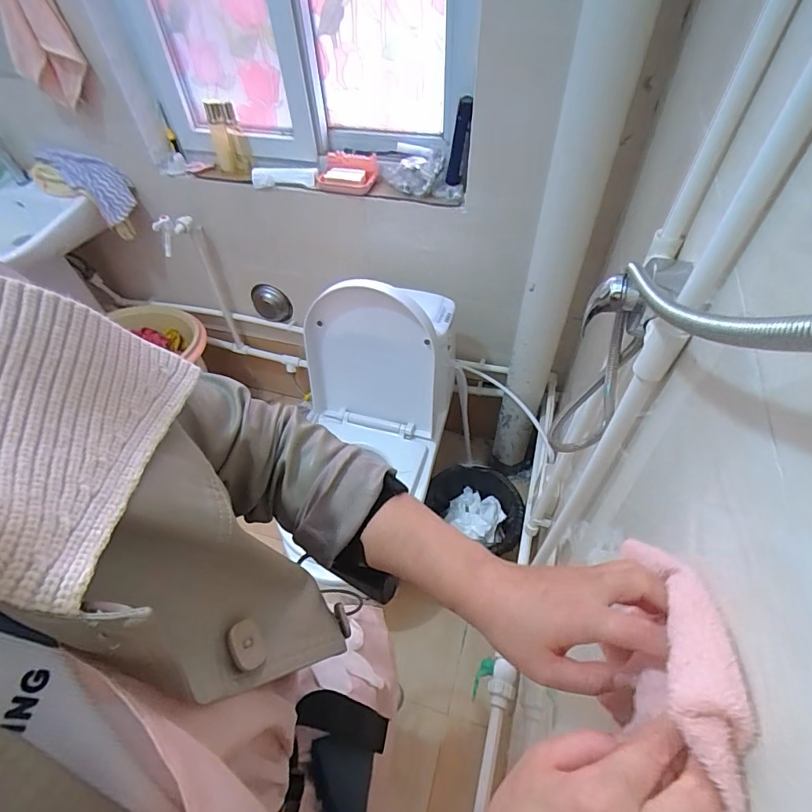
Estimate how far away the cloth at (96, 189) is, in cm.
127.0
